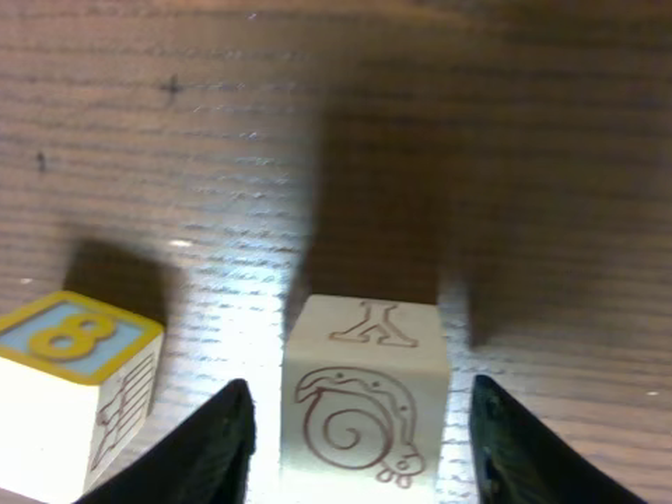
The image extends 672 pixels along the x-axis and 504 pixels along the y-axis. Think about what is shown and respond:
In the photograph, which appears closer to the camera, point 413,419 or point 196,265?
point 413,419

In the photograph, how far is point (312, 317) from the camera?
9.8cm

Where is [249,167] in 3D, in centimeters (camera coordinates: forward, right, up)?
(10.3, -1.9, 1.9)

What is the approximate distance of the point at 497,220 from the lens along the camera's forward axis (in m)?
0.099

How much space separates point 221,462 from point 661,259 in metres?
0.098

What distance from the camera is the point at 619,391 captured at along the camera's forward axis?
0.344 ft

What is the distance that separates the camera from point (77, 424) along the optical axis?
0.299 feet

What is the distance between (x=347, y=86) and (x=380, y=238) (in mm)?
34

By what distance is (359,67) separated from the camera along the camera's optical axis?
9.5 centimetres

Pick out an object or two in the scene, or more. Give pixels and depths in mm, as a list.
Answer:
- snail-printed block (364,385): 86 mm

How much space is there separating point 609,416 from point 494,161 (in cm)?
6.8

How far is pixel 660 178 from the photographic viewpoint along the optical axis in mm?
92

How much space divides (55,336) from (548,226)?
110mm

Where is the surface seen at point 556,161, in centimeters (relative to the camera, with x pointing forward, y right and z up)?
(9.4, 4.7, 1.9)

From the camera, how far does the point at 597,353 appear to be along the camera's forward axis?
0.339 feet

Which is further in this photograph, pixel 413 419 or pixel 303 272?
pixel 303 272

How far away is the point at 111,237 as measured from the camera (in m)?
0.112
